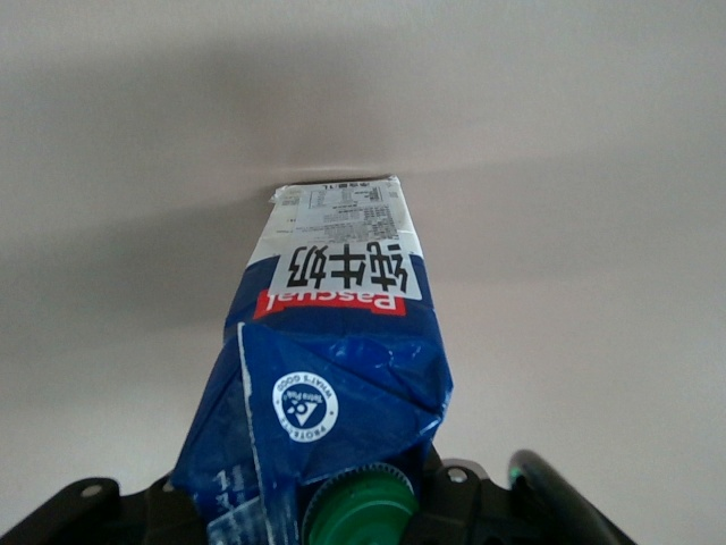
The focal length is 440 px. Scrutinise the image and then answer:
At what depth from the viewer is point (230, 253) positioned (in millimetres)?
296

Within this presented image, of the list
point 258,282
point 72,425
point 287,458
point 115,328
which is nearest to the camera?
point 287,458

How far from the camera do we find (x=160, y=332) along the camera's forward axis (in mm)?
325

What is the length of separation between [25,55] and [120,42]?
0.05 meters

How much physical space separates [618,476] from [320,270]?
49.3 cm

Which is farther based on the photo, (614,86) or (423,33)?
(614,86)

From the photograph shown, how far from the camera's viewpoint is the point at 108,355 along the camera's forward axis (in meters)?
0.33

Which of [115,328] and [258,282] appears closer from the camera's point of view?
[258,282]

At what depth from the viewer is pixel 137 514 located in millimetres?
101

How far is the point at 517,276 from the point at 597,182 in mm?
83

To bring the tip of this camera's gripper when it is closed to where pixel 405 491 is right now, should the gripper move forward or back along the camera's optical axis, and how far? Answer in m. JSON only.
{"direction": "back", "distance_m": 0.065}

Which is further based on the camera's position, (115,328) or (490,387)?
(490,387)

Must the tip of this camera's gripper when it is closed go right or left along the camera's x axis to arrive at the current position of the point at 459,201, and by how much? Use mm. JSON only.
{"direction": "right", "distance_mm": 73}

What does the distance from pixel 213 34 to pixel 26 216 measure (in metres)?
0.17

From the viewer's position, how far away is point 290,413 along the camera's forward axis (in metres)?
0.10

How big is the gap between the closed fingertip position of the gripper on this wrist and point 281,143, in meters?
0.17

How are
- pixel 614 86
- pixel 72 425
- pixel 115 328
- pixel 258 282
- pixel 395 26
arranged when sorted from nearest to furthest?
pixel 258 282 < pixel 395 26 < pixel 614 86 < pixel 115 328 < pixel 72 425

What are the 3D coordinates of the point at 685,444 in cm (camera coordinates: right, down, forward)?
(33.3, 17.7, 45.3)

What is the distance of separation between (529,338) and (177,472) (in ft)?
1.04

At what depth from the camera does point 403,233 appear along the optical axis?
0.18 metres

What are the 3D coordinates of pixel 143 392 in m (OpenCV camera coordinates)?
(-0.181, 0.096, 0.355)

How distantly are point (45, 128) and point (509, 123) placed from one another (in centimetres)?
26.9

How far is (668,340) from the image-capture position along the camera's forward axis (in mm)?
372

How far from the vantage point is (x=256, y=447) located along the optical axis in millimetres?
92

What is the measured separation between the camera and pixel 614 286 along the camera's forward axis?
337mm

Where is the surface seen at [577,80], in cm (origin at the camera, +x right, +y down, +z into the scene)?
(12.5, -11.4, 25.6)

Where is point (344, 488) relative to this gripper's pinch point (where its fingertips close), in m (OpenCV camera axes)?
(0.006, -0.012, -0.067)
